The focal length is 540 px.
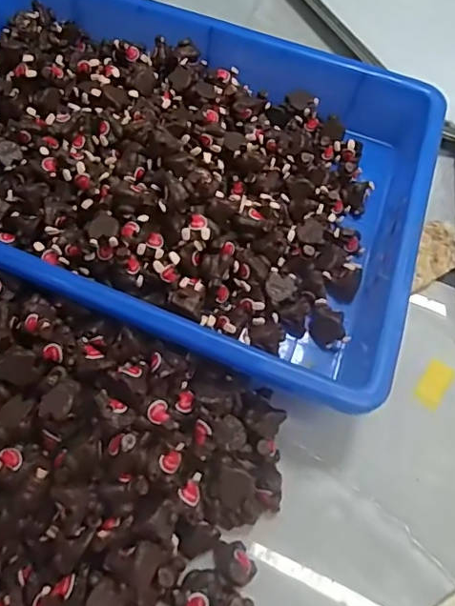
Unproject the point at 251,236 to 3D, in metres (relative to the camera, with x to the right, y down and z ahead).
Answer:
(0.016, -0.046, 0.361)

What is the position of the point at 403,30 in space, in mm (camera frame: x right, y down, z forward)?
(169, -260, 483)

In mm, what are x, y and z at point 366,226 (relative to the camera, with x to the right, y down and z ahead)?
(103, -59, 402)

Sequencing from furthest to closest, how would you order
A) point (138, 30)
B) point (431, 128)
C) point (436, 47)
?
point (436, 47), point (138, 30), point (431, 128)

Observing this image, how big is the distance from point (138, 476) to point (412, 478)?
0.535 feet

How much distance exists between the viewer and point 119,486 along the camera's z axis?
289mm

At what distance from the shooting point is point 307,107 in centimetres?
40.9

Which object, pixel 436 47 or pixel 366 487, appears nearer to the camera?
pixel 366 487

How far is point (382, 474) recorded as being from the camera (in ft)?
1.133

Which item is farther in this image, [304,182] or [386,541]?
[304,182]

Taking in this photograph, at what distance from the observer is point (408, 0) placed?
1.657 ft

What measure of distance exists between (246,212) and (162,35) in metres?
0.180

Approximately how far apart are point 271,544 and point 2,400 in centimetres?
16.4

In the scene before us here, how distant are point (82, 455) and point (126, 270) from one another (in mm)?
107

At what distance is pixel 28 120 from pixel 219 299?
193 millimetres

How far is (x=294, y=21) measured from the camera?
0.493 m

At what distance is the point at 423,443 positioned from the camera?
14.00 inches

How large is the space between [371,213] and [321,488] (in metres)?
0.190

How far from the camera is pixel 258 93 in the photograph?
418 millimetres

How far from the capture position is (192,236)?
335mm

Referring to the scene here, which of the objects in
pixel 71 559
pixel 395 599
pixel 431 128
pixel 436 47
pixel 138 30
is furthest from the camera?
pixel 436 47

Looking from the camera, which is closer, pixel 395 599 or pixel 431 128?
pixel 395 599

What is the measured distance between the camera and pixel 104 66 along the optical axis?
0.397m
